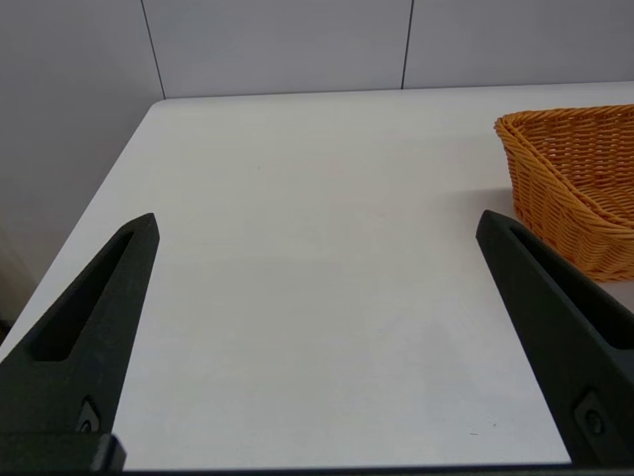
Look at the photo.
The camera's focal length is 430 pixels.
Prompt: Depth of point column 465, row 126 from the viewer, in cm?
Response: 62.6

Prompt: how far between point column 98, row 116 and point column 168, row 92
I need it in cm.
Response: 13.3

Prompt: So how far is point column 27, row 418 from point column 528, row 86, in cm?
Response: 84.1

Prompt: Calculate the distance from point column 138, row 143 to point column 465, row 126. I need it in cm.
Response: 46.4

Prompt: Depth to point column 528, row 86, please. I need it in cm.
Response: 74.3

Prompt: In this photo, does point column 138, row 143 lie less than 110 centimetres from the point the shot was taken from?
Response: Yes

